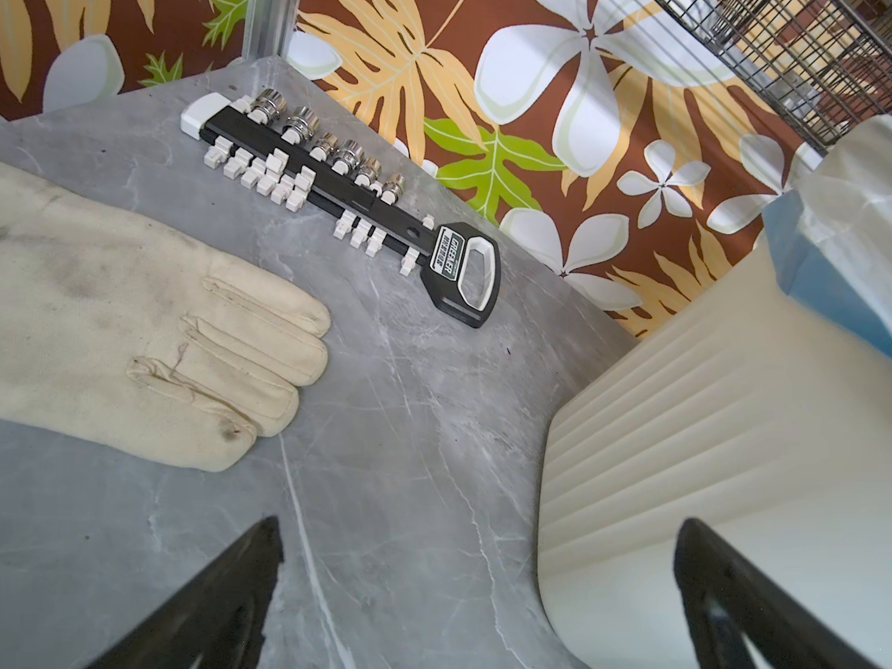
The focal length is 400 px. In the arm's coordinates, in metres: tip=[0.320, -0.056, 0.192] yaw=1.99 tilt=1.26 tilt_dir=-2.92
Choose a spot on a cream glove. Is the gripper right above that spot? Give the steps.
Cream glove: at (86, 326)
Where the gripper would land: (286, 639)
Gap right in the image ≈ -0.147 m
Gap up in the image ≈ 0.122 m
Image right, in the arm's axes = (cos(yaw), sin(yaw)) = (cos(1.99), sin(1.99)) = (-0.407, 0.913)
Image up, in the arm's axes = (-sin(yaw), cos(yaw)) = (-0.913, -0.407)
Move = gap right × image right + gap up × image up = -0.147 × (-0.407, 0.913) + 0.122 × (-0.913, -0.407) = (-0.052, -0.184) m
New position = tip + move = (0.320, -0.056) + (-0.052, -0.184) = (0.268, -0.240) m
Length of the move = √((-0.052)² + (-0.184)²) = 0.191 m
Lined up (within 0.02 m)? 0.191 ≥ 0.02, so no
